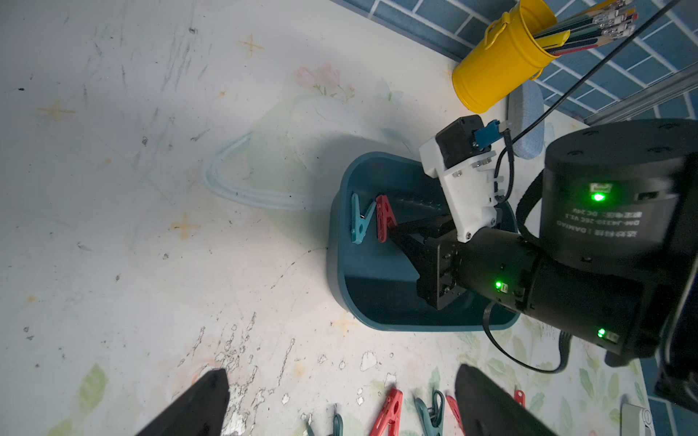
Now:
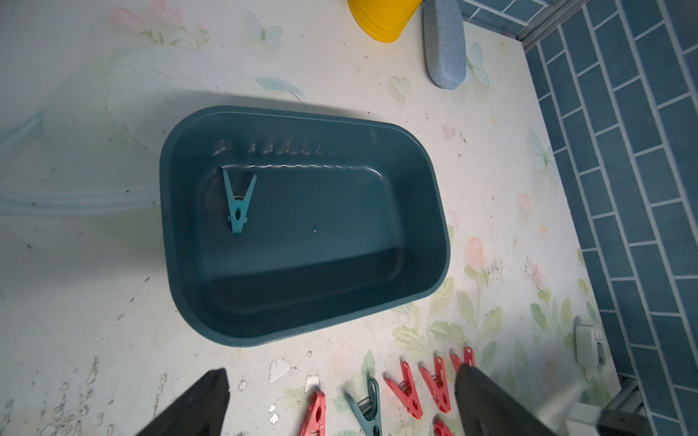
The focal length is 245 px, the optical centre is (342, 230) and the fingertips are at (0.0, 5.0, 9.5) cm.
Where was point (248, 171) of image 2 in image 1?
[371, 198]
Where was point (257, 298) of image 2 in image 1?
[362, 297]
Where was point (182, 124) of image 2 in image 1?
[356, 161]
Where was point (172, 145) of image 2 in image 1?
[350, 174]
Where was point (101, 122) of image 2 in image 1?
[282, 145]
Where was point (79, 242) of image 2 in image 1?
[257, 225]
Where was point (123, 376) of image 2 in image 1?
[268, 331]
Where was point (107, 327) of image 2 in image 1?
[264, 292]
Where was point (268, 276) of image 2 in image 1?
[372, 282]
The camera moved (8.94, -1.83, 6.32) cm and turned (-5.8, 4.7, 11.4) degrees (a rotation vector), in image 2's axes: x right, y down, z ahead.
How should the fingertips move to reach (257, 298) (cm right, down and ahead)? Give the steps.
In image 1: (362, 297)
Lens distortion: small
With the camera's turn undone = (362, 297) rotated by (5.8, -4.7, -11.4) degrees = (352, 268)
Disparity in x = 352 − 257 = 95 px
Pixels from centre = 352 − 342 = 10 px
Depth = (focal length × move right − pixels from centre × move ahead) / disparity = (245 × 8.94 − 10 × 6.32) / 95 = (2190.3 − 63.2) / 95 = 2127.1 / 95 = 22.4 cm
Right of the camera ≈ -7.8 cm
Down from the camera ≈ 5.8 cm
From the fingertips = (right, down, depth) − fingertips = (-7.8, 5.8, 22.4) − (0.0, 5.0, 9.5) = (-7.8, 0.8, 12.9) cm
Would closing now pinch that exact spot? no
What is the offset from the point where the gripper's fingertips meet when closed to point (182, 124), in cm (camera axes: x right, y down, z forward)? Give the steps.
In image 1: (356, 161)
Lens distortion: small
With the camera's turn undone = (356, 161) rotated by (5.8, -4.7, -11.4) degrees = (319, 134)
Disparity in x = 319 − 182 = 137 px
Pixels from centre = 319 − 342 = -23 px
Depth = (focal length × move right − pixels from centre × move ahead) / disparity = (245 × 8.94 − (-23) × 6.32) / 137 = (2190.3 − (-145.36)) / 137 = 2335.66 / 137 = 17.0 cm
Right of the camera ≈ -11.0 cm
Down from the camera ≈ -6.9 cm
From the fingertips = (right, down, depth) − fingertips = (-11.0, -6.9, 17.0) − (0.0, 5.0, 9.5) = (-11.0, -11.9, 7.5) cm
Would closing now pinch that exact spot? no
